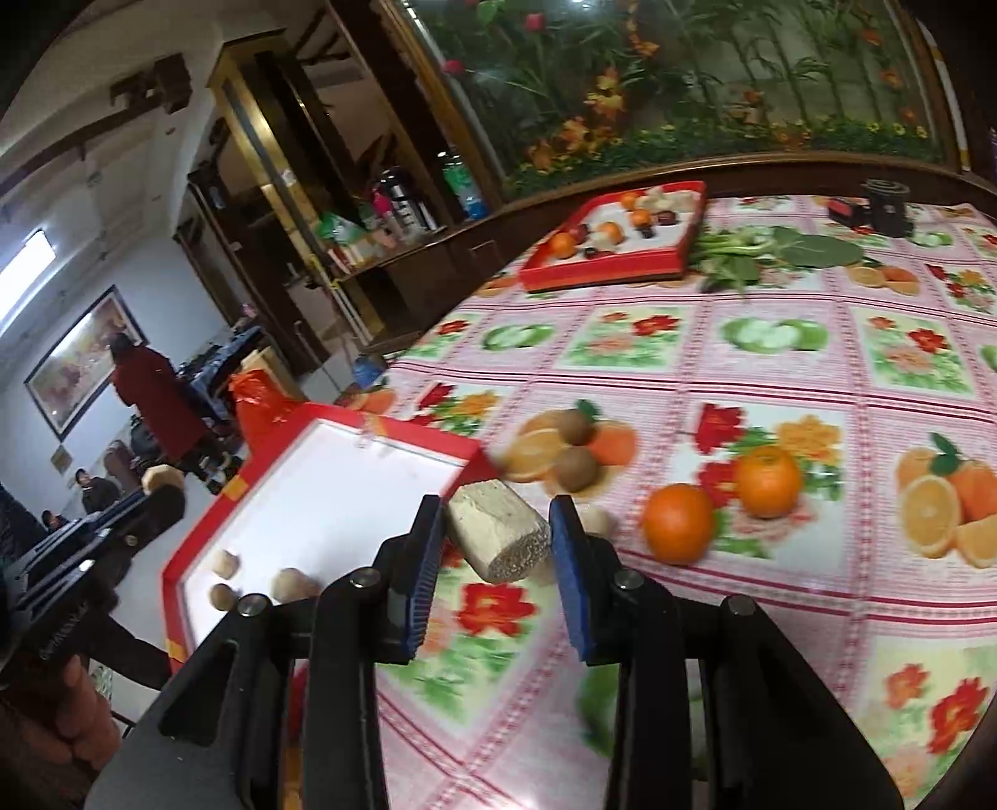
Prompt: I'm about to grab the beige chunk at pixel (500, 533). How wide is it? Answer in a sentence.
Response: The real-world width of the beige chunk at pixel (500, 533) is close to 3.4 cm.

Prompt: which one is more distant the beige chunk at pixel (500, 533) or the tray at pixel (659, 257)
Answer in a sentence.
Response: Of the beige chunk at pixel (500, 533) and the tray at pixel (659, 257), the one farther from the camera is the tray.

